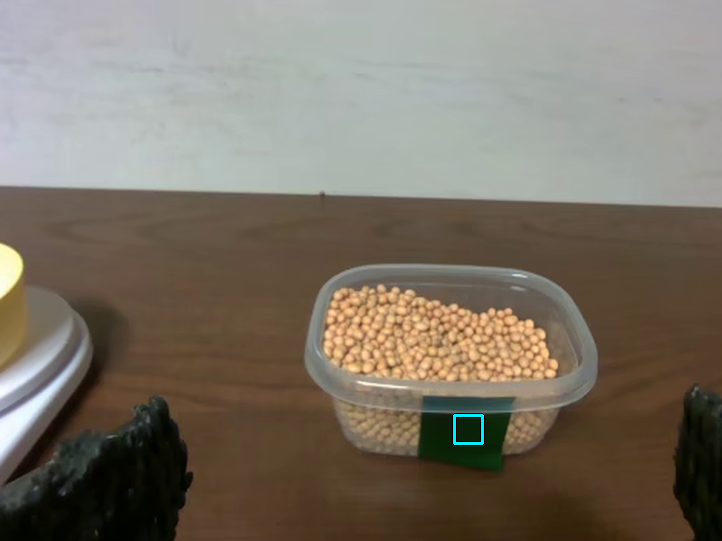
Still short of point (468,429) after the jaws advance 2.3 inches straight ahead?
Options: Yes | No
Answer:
Yes
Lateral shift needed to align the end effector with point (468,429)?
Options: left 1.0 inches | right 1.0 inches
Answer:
right 1.0 inches
